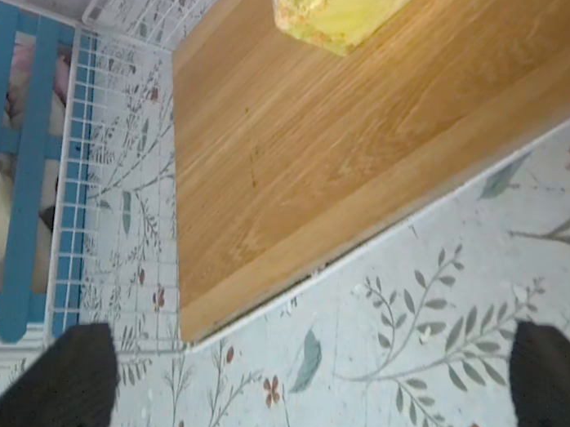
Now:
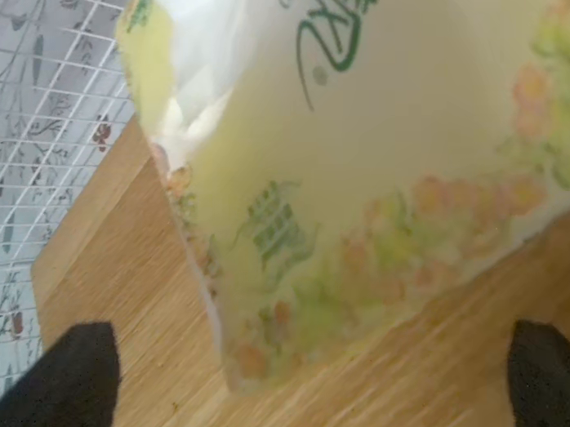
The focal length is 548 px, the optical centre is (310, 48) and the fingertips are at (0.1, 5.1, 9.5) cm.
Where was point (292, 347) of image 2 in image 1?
[303, 4]
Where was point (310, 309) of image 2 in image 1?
out of view
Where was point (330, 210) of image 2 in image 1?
out of view
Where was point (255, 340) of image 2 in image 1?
[289, 5]
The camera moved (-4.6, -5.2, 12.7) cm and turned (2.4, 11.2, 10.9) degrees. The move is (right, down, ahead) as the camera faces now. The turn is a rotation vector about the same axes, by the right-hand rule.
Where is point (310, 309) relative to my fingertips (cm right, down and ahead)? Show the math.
In image 1: out of view, so can't triangulate
Depth ≈ 9.9 cm
Right of the camera ≈ 0.0 cm
Down from the camera ≈ 4.4 cm
From the fingertips = (right, down, depth) − fingertips = (0.0, 4.4, 9.9) − (0.1, 5.1, 9.5) = (-0.1, -0.7, 0.4) cm
Would the fingertips close on that exact spot? maybe
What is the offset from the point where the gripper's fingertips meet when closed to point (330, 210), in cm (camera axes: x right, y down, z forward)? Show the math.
In image 1: out of view, so can't triangulate
Depth ≈ 9.9 cm
Right of the camera ≈ 0.4 cm
Down from the camera ≈ 2.7 cm
From the fingertips = (right, down, depth) − fingertips = (0.4, 2.7, 9.9) − (0.1, 5.1, 9.5) = (0.3, -2.4, 0.4) cm
Would the fingertips close on that exact spot? no
